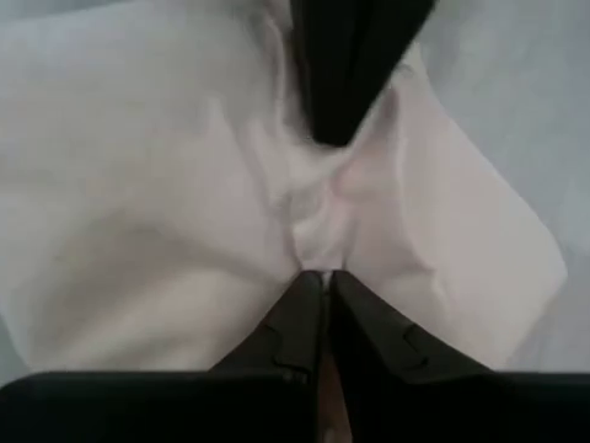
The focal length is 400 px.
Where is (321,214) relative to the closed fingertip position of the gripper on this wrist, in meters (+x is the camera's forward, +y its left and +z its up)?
(0.012, 0.000, 0.021)

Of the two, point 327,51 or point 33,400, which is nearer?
point 33,400

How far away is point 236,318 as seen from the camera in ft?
0.375

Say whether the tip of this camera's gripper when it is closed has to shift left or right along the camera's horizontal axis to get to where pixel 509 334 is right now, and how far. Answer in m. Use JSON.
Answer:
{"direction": "right", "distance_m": 0.070}

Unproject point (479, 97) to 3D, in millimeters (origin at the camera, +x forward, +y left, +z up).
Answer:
(153, -70, 47)

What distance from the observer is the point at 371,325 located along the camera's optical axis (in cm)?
7.3

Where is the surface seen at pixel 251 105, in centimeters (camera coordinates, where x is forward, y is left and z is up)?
(12.0, 1.3, 3.5)

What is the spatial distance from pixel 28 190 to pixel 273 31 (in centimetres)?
8.4

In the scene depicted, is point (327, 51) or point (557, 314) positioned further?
point (557, 314)

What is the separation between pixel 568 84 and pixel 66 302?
20.5 centimetres

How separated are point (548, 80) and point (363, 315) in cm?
15.0

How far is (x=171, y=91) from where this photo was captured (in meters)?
0.111

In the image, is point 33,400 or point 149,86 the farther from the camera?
point 149,86

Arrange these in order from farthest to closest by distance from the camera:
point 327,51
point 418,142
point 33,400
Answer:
point 418,142 > point 327,51 > point 33,400

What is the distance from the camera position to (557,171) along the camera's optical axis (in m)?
0.162

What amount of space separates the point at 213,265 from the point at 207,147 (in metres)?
0.034

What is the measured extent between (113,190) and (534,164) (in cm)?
15.3

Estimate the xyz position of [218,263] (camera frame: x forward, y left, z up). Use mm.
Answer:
(113, 22, -12)

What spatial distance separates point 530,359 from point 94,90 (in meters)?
0.169

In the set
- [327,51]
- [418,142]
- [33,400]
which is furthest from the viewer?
[418,142]

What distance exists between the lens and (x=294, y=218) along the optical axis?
0.119 m

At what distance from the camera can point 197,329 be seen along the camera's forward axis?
0.362 feet

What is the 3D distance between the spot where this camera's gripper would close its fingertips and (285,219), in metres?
0.024

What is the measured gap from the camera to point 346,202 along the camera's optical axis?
0.123m

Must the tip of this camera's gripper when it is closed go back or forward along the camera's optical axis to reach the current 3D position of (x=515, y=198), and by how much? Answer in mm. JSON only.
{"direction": "forward", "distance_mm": 44}

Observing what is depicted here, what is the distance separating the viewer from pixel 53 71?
102mm

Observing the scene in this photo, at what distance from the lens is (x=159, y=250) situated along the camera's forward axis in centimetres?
10.9
